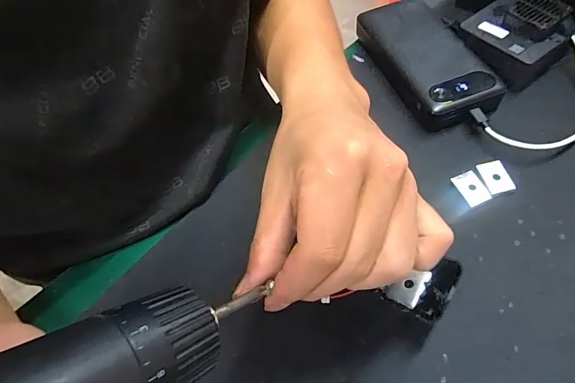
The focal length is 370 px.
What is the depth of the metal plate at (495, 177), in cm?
29.0
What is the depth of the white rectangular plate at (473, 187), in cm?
28.8
